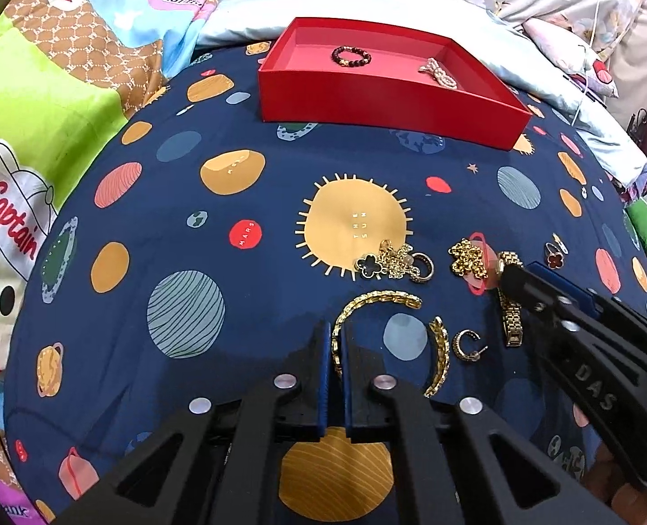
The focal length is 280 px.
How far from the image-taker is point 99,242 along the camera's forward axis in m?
0.15

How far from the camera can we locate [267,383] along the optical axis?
8.0 centimetres

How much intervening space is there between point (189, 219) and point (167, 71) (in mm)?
303

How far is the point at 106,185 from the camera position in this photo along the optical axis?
173 millimetres

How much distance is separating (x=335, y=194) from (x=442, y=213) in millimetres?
73

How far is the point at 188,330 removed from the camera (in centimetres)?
12.8

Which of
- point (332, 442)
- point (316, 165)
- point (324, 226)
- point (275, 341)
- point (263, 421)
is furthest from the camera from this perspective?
point (316, 165)

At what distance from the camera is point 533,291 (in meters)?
0.11

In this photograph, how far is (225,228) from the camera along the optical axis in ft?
0.51

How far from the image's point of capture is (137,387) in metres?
0.11

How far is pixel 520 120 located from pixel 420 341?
21.8 cm

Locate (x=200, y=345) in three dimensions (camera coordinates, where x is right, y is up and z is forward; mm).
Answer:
(-62, -42, 125)

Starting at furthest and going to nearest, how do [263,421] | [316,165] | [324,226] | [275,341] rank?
[316,165], [324,226], [275,341], [263,421]

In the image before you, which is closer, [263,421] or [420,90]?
[263,421]

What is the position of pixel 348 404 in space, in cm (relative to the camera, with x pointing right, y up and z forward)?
(0.7, -4.2, 7.3)

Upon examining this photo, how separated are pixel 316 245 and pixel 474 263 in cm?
9.8

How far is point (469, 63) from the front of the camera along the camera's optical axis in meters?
0.25

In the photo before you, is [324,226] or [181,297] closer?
[181,297]

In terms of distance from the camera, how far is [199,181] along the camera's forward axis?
17.4cm

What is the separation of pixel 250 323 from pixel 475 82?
359mm

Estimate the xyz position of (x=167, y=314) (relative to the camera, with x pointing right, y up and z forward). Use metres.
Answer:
(-0.084, -0.028, 0.130)

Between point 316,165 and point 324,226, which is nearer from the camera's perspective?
point 324,226

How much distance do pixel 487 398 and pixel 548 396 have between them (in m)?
0.05
